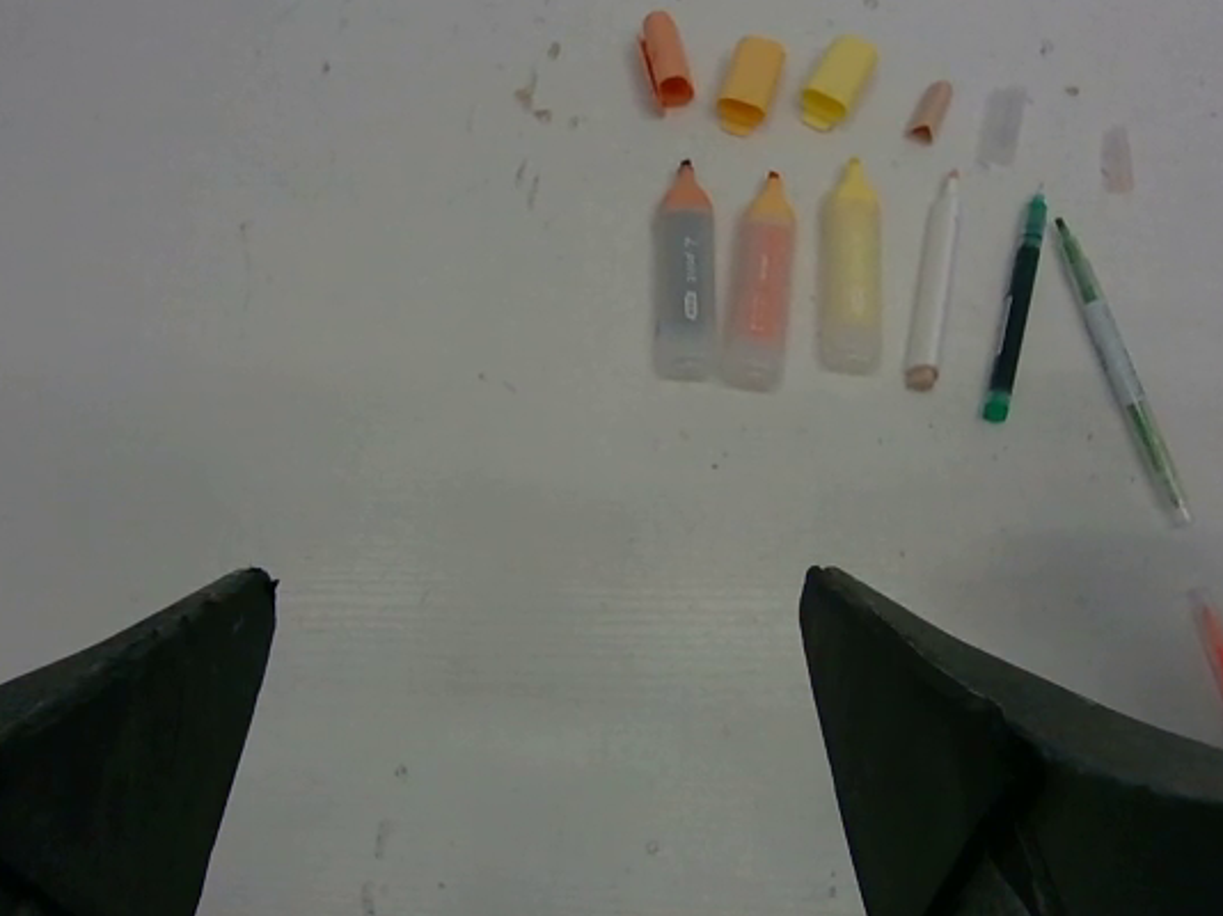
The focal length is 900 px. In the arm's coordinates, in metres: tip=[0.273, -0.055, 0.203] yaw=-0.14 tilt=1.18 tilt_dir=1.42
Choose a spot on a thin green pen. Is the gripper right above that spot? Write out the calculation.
Thin green pen: pixel (1105, 337)
Where the gripper would land: (550, 673)
Error right in the image: about 0.237 m
Error up in the image: about 0.140 m
Image right, in the arm's axes = (cos(yaw), sin(yaw)) = (cos(-0.14), sin(-0.14)) = (0.990, -0.140)
Image up, in the arm's axes = (-sin(yaw), cos(yaw)) = (0.140, 0.990)
Move = error right * image right + error up * image up = 0.237 * (0.990, -0.140) + 0.140 * (0.140, 0.990) = (0.254, 0.105) m
Target = tip + move = (0.273, -0.055) + (0.254, 0.105) = (0.527, 0.050) m
Distance to move = sqrt(0.254^2 + 0.105^2) = 0.275 m
Lined up (within 0.02 m)? 0.275 >= 0.02, so no
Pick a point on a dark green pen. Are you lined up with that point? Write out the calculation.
Dark green pen: pixel (1024, 269)
Where the gripper would land: (550, 673)
Error right in the image: about 0.207 m
Error up in the image: about 0.174 m
Image right, in the arm's axes = (cos(yaw), sin(yaw)) = (cos(-0.14), sin(-0.14)) = (0.990, -0.140)
Image up, in the arm's axes = (-sin(yaw), cos(yaw)) = (0.140, 0.990)
Move = error right * image right + error up * image up = 0.207 * (0.990, -0.140) + 0.174 * (0.140, 0.990) = (0.229, 0.143) m
Target = tip + move = (0.273, -0.055) + (0.229, 0.143) = (0.502, 0.088) m
Distance to move = sqrt(0.229^2 + 0.143^2) = 0.270 m
Lined up (within 0.02 m)? 0.270 >= 0.02, so no
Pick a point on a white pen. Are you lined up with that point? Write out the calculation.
White pen: pixel (942, 227)
Where the gripper would land: (550, 673)
Error right in the image: about 0.172 m
Error up in the image: about 0.193 m
Image right, in the arm's axes = (cos(yaw), sin(yaw)) = (cos(-0.14), sin(-0.14)) = (0.990, -0.140)
Image up, in the arm's axes = (-sin(yaw), cos(yaw)) = (0.140, 0.990)
Move = error right * image right + error up * image up = 0.172 * (0.990, -0.140) + 0.193 * (0.140, 0.990) = (0.197, 0.167) m
Target = tip + move = (0.273, -0.055) + (0.197, 0.167) = (0.470, 0.112) m
Distance to move = sqrt(0.197^2 + 0.167^2) = 0.258 m
Lined up (within 0.02 m)? 0.258 >= 0.02, so no
